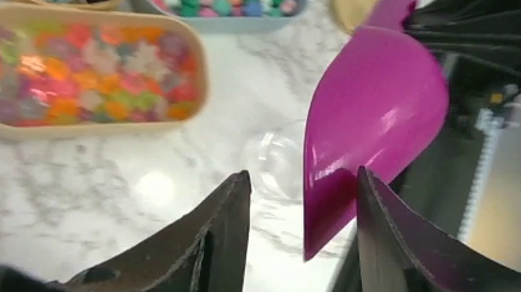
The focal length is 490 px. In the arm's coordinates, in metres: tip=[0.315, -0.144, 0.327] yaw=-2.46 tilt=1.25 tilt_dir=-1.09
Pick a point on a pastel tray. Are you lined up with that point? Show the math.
Pastel tray: at (49, 71)
Where the gripper would land, going straight down: (112, 245)
Gap right in the picture: about -0.069 m
Gap up in the picture: about 0.136 m
Picture right, in the arm's axes = (cos(yaw), sin(yaw)) = (cos(-2.46), sin(-2.46)) = (-0.777, -0.630)
Picture up, in the arm's axes = (-sin(yaw), cos(yaw)) = (0.630, -0.777)
Move = gap right * picture right + gap up * picture up = -0.069 * (-0.777, -0.630) + 0.136 * (0.630, -0.777) = (0.139, -0.062) m
Goal = tip + move = (0.315, -0.144) + (0.139, -0.062) = (0.454, -0.206) m
Distance to move = sqrt(0.139^2 + (-0.062)^2) = 0.152 m
Lined up (within 0.02 m)? 0.152 >= 0.02, so no
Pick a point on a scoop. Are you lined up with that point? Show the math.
Scoop: at (381, 96)
Where the gripper would land, going straight down: (112, 245)
Gap right in the picture: about 0.037 m
Gap up in the picture: about 0.037 m
Picture right, in the arm's axes = (cos(yaw), sin(yaw)) = (cos(-2.46), sin(-2.46)) = (-0.777, -0.630)
Picture up, in the arm's axes = (-sin(yaw), cos(yaw)) = (0.630, -0.777)
Move = gap right * picture right + gap up * picture up = 0.037 * (-0.777, -0.630) + 0.037 * (0.630, -0.777) = (-0.005, -0.052) m
Goal = tip + move = (0.315, -0.144) + (-0.005, -0.052) = (0.310, -0.196) m
Distance to move = sqrt((-0.005)^2 + (-0.052)^2) = 0.052 m
Lined up (within 0.02 m)? 0.052 >= 0.02, so no
